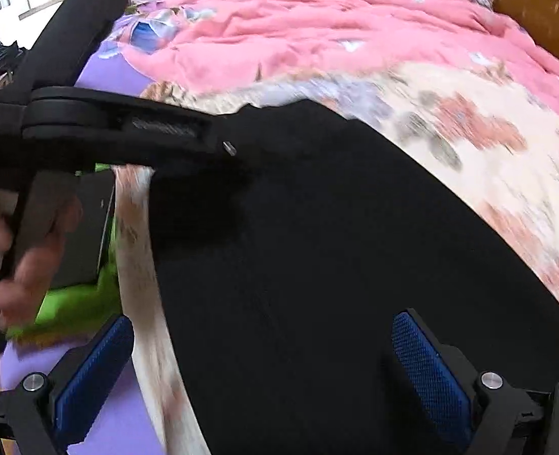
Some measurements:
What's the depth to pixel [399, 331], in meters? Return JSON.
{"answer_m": 0.112}
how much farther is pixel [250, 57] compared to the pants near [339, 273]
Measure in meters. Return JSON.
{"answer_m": 0.275}
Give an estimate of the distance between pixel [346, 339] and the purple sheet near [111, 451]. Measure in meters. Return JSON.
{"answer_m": 0.212}
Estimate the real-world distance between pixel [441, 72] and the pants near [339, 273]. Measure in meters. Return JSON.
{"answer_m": 0.357}
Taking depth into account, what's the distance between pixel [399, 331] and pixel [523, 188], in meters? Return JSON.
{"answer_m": 0.234}
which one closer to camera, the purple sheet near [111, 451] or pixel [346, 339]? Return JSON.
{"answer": "pixel [346, 339]"}
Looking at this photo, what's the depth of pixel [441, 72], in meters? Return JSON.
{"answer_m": 0.351}
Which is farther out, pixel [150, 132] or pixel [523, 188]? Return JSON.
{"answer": "pixel [523, 188]"}
